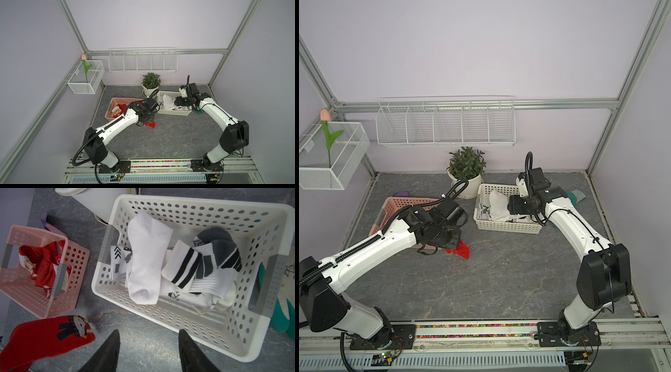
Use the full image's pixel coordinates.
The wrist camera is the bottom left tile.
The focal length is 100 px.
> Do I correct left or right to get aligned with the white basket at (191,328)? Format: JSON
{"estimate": "right"}
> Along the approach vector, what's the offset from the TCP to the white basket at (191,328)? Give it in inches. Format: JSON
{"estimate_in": 2.6}
